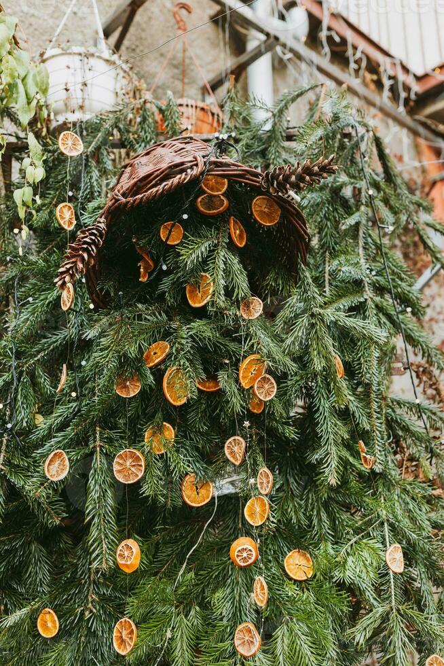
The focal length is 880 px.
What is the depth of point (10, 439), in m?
1.77
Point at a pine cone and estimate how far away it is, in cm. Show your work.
Location: (298, 175)
Endpoints: (261, 185), (338, 164)
Size in pixels = sqrt((338 - 261)^2 + (185 - 164)^2) = 80 px
Physical size: about 14.4 cm
Distance from the camera = focal length * physical size / size in pixels = 880 * 14.4 / 80 = 158.4 cm
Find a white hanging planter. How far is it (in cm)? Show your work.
Location: (83, 83)
Endpoints: (49, 89), (128, 74)
Size in pixels = sqrt((128 - 49)^2 + (89 - 74)^2) = 80 px
Physical size: about 19.5 cm
Distance from the camera = focal length * physical size / size in pixels = 880 * 19.5 / 80 = 214.5 cm
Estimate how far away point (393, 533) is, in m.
1.79
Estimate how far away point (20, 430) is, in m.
1.80
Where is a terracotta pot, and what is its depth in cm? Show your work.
Location: (195, 117)
Endpoints: (157, 117), (222, 119)
Size in pixels = sqrt((222 - 157)^2 + (119 - 117)^2) = 65 px
Physical size: about 16.7 cm
Distance from the camera = focal length * physical size / size in pixels = 880 * 16.7 / 65 = 226.1 cm
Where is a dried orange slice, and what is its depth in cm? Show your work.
Location: (175, 387)
Endpoints: (172, 365), (178, 406)
Size in pixels = sqrt((178 - 172)^2 + (406 - 365)^2) = 41 px
Physical size: about 7.8 cm
Distance from the camera = focal length * physical size / size in pixels = 880 * 7.8 / 41 = 167.4 cm
